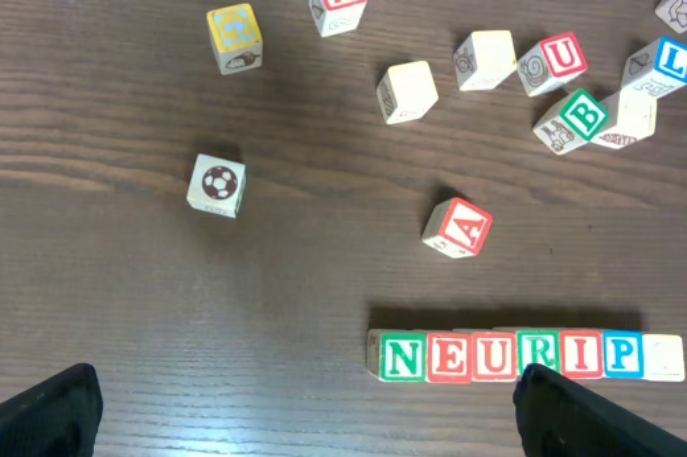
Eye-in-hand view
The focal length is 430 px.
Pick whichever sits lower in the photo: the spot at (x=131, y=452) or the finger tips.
the spot at (x=131, y=452)
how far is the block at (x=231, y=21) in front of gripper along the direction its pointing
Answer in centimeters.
24.1
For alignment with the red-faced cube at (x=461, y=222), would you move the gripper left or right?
right
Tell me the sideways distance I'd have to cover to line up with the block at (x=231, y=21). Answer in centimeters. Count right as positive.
-4.7
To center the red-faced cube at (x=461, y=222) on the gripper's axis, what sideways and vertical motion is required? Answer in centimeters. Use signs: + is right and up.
[10.3, -4.1]
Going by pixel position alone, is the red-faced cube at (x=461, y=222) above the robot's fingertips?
yes
